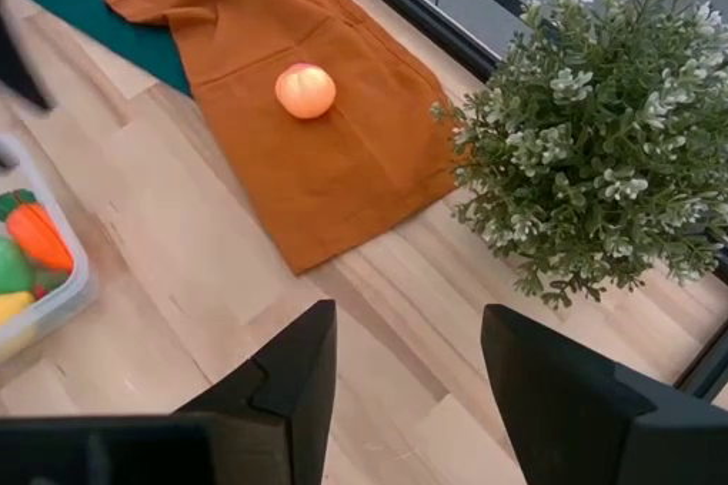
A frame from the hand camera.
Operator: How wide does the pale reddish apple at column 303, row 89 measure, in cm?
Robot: 5.3 cm
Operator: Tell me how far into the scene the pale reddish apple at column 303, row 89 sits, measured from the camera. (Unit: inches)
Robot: 16.9 in
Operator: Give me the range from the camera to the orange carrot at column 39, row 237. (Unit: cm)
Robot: 37.8 cm
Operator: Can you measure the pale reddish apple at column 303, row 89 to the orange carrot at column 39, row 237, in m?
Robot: 0.257 m
